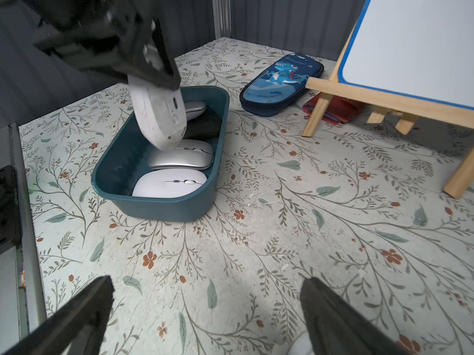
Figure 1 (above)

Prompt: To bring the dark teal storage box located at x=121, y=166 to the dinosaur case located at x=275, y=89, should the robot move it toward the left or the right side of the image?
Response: Right.

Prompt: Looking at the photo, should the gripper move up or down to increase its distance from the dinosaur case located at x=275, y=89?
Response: Down.

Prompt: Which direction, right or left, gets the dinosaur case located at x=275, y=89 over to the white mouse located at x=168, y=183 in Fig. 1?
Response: Left.

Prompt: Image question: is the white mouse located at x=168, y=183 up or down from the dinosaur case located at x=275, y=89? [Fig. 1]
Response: Down.

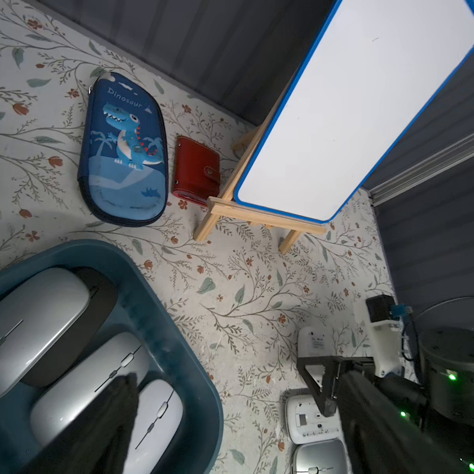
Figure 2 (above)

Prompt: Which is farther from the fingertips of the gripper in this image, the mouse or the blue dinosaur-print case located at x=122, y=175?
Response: The blue dinosaur-print case.

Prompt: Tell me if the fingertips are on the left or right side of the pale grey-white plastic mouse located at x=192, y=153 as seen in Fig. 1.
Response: Right.

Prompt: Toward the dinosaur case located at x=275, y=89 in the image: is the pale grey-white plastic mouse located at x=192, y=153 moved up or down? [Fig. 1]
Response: Up.

